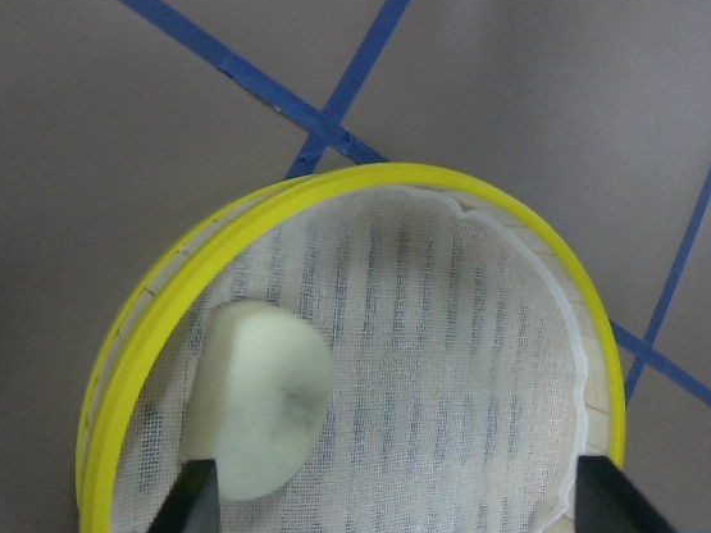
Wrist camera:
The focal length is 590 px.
Check whether the distance from the camera to the point at x=609, y=250 is below 0.2 m. Reply YES or NO.
NO
Check whether the distance from the camera to the point at x=68, y=449 is below 0.3 m. Reply YES or NO.
YES
Check whether the distance from the camera to the point at x=336, y=418 is below 0.1 m. Reply YES or NO.
NO
Check whether the distance from the camera to the point at x=586, y=51 is below 0.4 m. Reply YES or NO.
YES
Check whether the distance from the camera to the point at x=227, y=45 is below 0.5 m. Reply YES or NO.
YES
